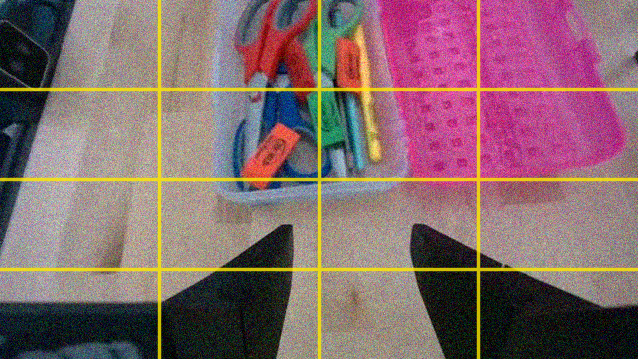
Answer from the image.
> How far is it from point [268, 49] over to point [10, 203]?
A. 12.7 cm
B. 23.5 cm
B
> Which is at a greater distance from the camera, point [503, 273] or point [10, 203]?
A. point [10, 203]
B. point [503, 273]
A
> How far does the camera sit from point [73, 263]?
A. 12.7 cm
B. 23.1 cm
B
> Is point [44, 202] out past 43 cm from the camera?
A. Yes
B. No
B
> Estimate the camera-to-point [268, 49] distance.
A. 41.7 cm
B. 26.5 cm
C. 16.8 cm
B
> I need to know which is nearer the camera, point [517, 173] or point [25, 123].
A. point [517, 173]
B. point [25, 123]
A
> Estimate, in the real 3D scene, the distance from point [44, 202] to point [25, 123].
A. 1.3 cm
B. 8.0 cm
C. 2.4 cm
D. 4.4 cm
B
